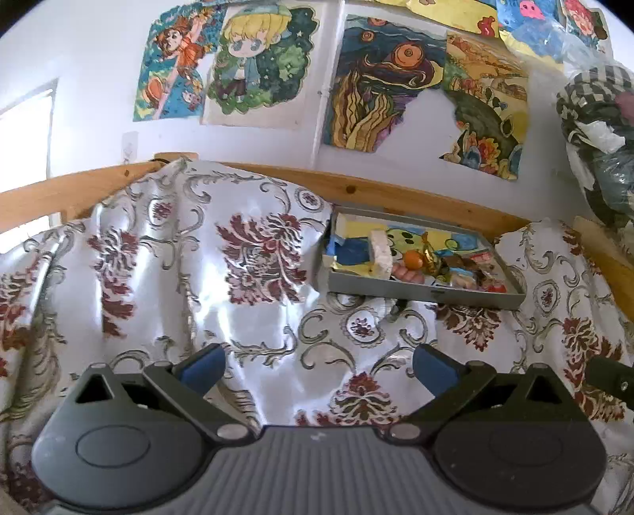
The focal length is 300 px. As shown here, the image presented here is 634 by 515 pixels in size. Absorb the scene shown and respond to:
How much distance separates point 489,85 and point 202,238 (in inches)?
29.89

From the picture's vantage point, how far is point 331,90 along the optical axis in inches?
23.47

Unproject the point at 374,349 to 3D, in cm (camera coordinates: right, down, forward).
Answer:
(6.9, 9.3, 35.7)

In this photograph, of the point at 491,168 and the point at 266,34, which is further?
the point at 491,168

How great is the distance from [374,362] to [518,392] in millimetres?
293

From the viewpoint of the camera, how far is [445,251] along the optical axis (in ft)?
1.595

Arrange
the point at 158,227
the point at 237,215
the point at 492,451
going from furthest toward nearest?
the point at 237,215 > the point at 158,227 > the point at 492,451

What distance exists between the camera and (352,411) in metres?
0.304

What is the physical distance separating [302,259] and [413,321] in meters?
0.196

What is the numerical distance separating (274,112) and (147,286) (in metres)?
0.515

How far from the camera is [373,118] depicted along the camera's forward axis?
61.7 cm

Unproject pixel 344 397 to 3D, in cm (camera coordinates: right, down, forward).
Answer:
(2.9, 14.0, 31.8)

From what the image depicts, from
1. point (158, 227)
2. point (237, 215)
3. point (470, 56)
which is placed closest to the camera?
point (158, 227)

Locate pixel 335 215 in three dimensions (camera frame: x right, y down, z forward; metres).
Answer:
(0.031, -0.124, 0.601)

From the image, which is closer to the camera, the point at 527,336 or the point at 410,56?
the point at 527,336

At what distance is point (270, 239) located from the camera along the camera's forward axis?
0.455 metres

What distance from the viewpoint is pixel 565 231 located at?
1.556ft

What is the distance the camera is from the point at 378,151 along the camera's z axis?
2.128 ft

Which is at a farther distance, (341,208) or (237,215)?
(341,208)

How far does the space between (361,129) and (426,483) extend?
706 millimetres

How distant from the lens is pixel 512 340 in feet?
1.287

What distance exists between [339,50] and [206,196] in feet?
1.595

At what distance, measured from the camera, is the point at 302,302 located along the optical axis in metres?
0.437
